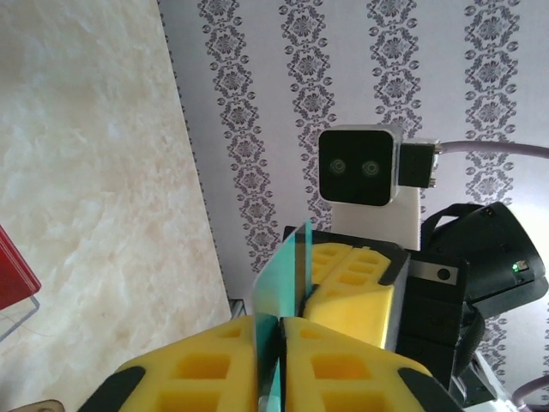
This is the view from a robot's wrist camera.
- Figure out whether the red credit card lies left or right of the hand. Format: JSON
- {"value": "left"}
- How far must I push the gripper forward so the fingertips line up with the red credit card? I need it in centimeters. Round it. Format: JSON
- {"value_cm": 8}
